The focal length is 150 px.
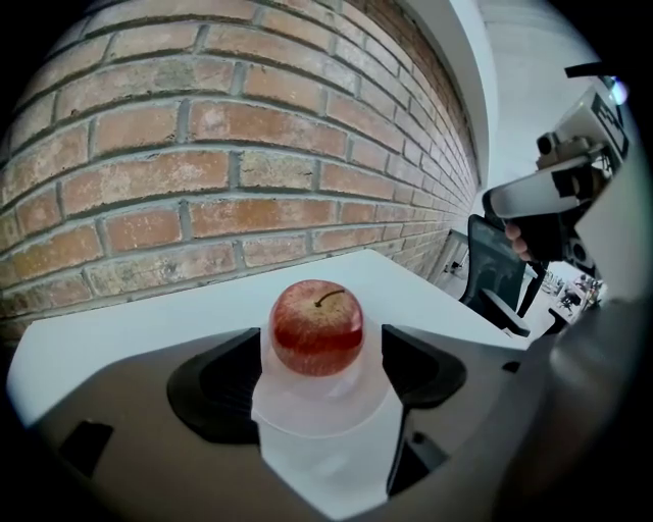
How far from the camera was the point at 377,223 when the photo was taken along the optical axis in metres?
0.371

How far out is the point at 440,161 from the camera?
460mm

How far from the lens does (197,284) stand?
0.588 ft

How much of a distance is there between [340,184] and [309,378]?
279 mm

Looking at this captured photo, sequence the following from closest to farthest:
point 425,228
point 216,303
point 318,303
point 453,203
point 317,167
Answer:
point 318,303
point 216,303
point 317,167
point 425,228
point 453,203

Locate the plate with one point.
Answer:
[323, 430]

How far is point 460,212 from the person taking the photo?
116.5 cm

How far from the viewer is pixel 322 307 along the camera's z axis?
7.4 centimetres

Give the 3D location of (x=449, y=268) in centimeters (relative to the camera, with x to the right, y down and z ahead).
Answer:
(193.4, 16.0, 202.8)

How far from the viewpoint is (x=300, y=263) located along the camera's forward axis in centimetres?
28.1

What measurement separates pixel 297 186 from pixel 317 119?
0.103 m

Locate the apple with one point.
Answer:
(315, 327)

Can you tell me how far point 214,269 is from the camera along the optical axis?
0.618ft

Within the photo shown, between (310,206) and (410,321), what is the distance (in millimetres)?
233

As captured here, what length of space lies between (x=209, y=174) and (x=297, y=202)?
0.123 metres

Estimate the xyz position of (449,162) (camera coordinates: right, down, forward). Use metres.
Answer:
(0.571, -0.444, 0.528)

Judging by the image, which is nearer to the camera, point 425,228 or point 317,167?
point 317,167

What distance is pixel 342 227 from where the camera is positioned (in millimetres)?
304

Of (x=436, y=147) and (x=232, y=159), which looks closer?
(x=232, y=159)
